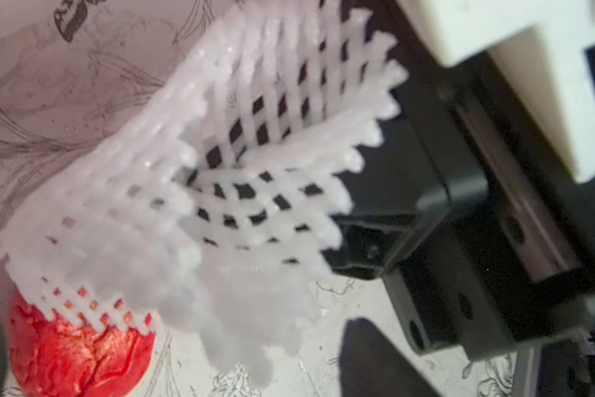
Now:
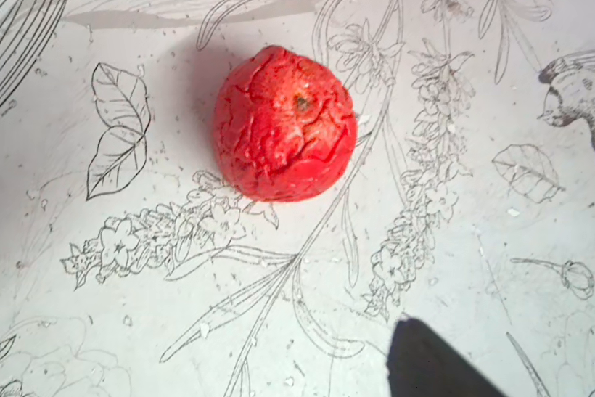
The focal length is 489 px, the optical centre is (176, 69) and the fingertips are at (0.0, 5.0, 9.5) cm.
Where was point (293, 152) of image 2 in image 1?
[86, 377]
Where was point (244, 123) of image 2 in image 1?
[29, 356]
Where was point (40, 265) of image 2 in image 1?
out of view
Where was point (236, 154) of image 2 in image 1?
[28, 389]
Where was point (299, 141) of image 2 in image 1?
[90, 363]
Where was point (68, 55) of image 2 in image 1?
out of view
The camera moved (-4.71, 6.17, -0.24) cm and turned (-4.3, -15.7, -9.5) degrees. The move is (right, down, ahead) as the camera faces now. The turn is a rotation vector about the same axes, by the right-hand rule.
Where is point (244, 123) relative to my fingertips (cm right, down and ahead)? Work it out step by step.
Same point in image 1: (29, 356)
Lens distortion: small, but non-square pixels can throw off triangulation
Depth by eye ≈ 21.2 cm
Right of the camera = (x - centre x) · depth / focal length = (244 - 176) · 21.2 / 489 = 2.9 cm
Down from the camera = (y - centre y) · depth / focal length = (123 - 69) · 21.2 / 489 = 2.3 cm
Offset = (right, down, depth) - fingertips = (2.9, 2.3, 21.2) - (0.0, 5.0, 9.5) = (2.9, -2.7, 11.7) cm
Between the fingers? no
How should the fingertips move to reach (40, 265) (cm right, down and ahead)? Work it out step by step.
Same point in image 1: out of view, so can't triangulate
Depth by eye ≈ 22.4 cm
Right of the camera ≈ -6.2 cm
Down from the camera ≈ 8.4 cm
Offset = (right, down, depth) - fingertips = (-6.2, 8.4, 22.4) - (0.0, 5.0, 9.5) = (-6.2, 3.4, 12.9) cm
Between the fingers? no
